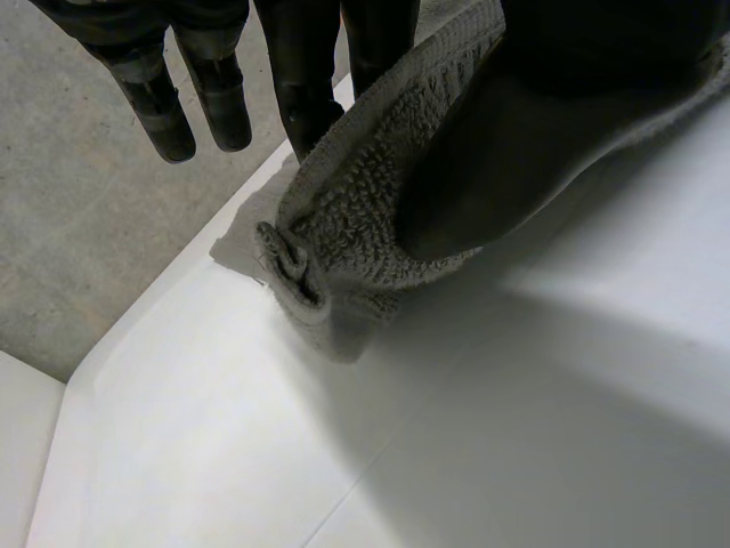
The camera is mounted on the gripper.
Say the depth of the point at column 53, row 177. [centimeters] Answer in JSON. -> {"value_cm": 53.6}
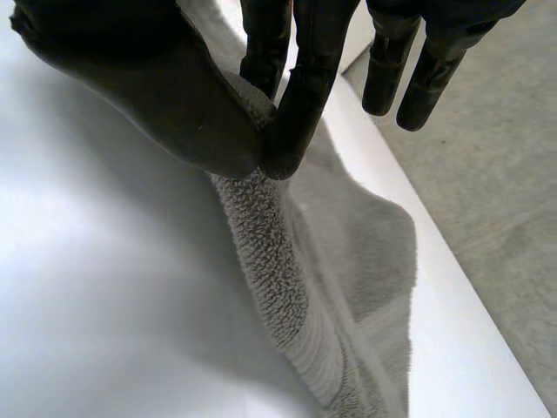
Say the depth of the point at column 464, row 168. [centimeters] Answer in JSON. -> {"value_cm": 66.8}
